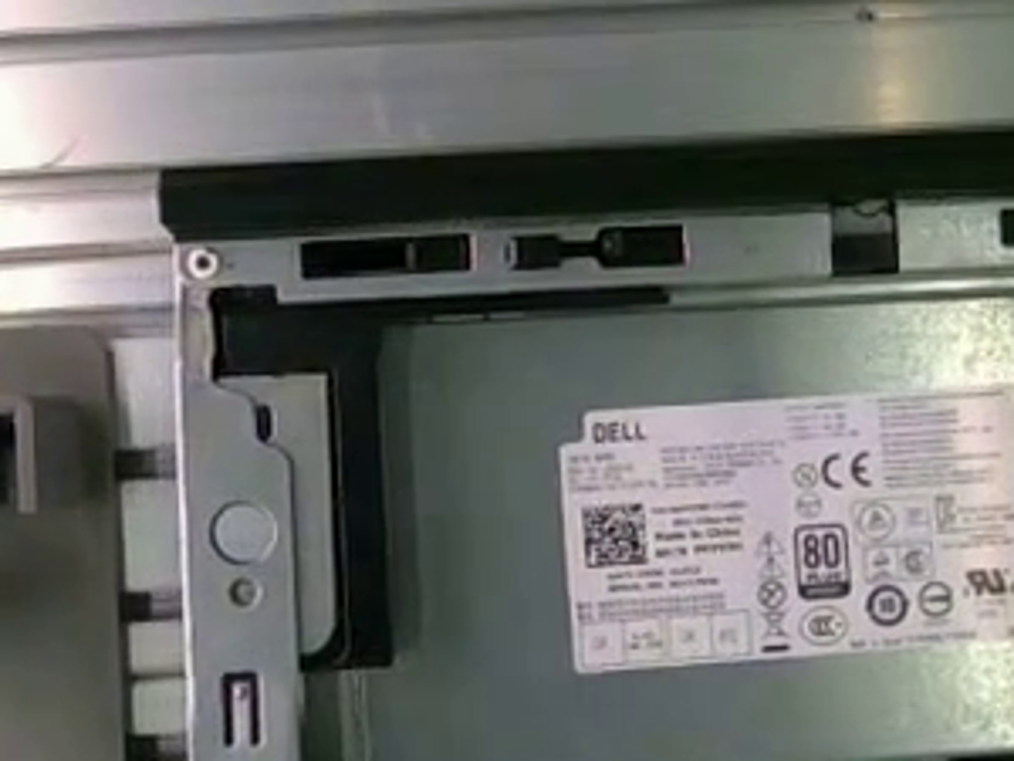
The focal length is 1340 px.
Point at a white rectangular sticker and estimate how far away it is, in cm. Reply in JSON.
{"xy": [812, 522], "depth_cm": 22.0}
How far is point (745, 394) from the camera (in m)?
0.220
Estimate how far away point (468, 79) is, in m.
0.381
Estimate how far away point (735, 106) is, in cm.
38.3
